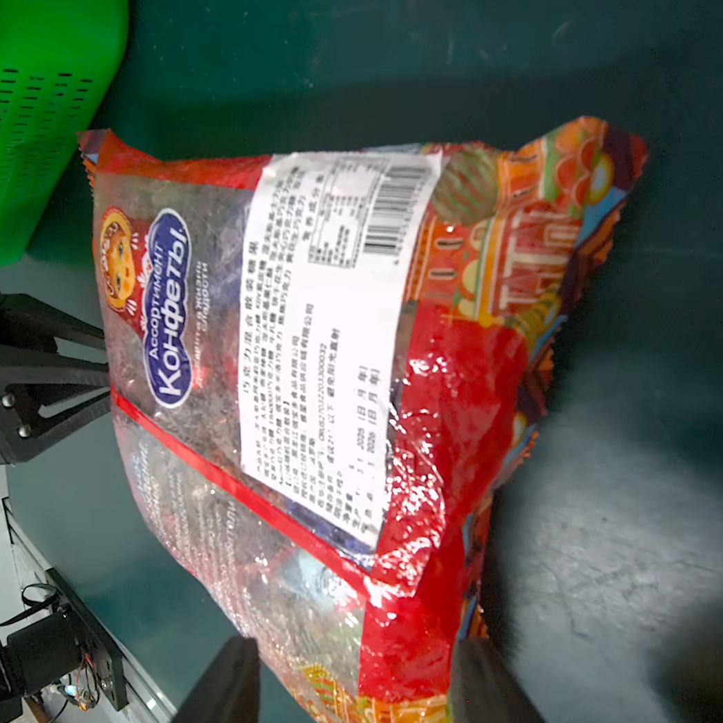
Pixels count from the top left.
**Question:** Say how far the tool tip is from the basket seen at 3,67. No need to be exact.
**Answer:** 28 cm

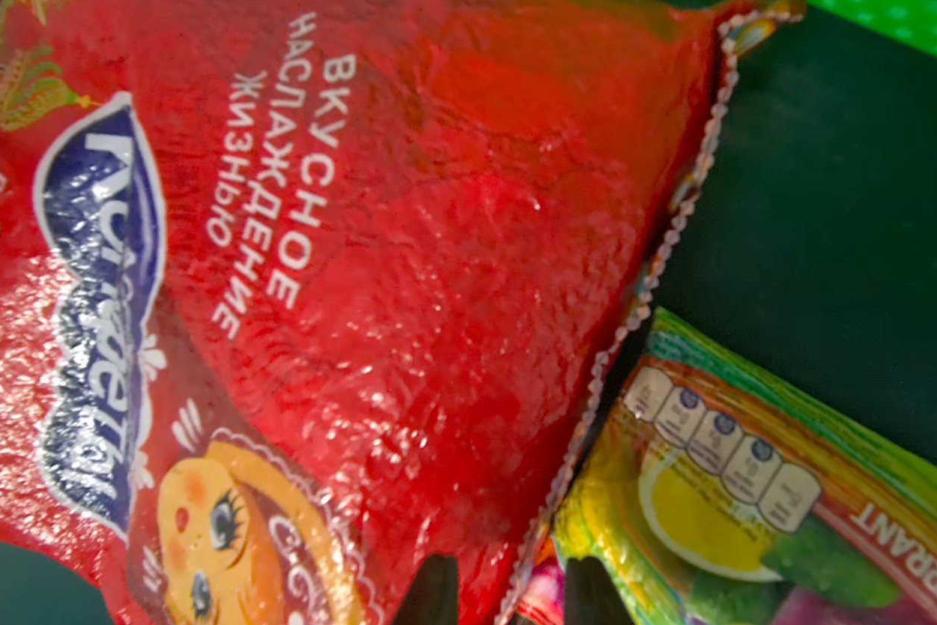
**Question:** Say how far the tool tip is from the large red bag seen at 341,156. No need to be exact.
**Answer:** 9 cm

